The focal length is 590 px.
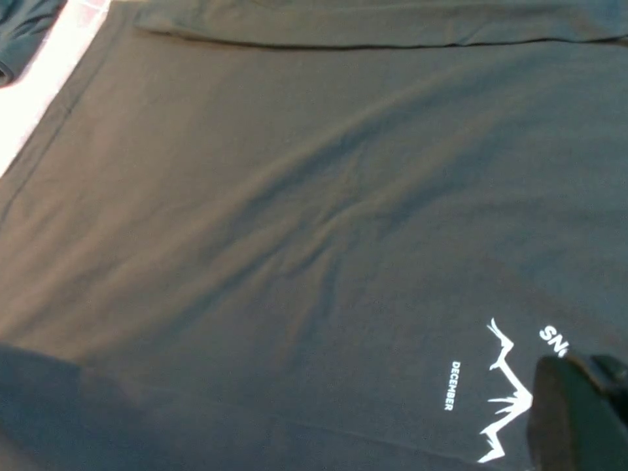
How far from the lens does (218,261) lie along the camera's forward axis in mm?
426

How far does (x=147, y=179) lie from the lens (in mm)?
493

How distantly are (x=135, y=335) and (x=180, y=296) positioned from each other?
0.04 m

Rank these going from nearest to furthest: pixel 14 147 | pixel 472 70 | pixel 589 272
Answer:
pixel 589 272, pixel 472 70, pixel 14 147

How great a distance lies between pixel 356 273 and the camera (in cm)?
38.7

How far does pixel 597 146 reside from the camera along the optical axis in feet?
1.25

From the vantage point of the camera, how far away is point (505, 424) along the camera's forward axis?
0.31 metres

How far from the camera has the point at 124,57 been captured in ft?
1.97

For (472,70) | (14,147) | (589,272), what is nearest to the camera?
(589,272)

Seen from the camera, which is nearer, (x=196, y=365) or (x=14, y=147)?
(x=196, y=365)

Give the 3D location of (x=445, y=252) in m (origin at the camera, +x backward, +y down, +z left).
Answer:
(-0.375, 0.011, -0.084)

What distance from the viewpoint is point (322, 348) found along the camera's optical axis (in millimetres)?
367

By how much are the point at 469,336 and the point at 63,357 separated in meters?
0.28

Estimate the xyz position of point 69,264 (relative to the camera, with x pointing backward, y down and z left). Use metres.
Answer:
(-0.479, 0.023, 0.189)

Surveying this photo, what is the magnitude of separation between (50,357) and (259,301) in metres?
0.16

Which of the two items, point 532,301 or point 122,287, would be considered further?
point 122,287

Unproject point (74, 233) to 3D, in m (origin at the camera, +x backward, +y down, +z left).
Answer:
(-0.496, -0.002, 0.192)

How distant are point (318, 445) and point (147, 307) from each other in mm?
164

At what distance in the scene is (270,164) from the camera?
0.45 meters

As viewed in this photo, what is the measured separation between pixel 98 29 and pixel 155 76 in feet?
0.51

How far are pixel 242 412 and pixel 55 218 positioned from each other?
25.9 cm

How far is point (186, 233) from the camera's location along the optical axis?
0.45 m
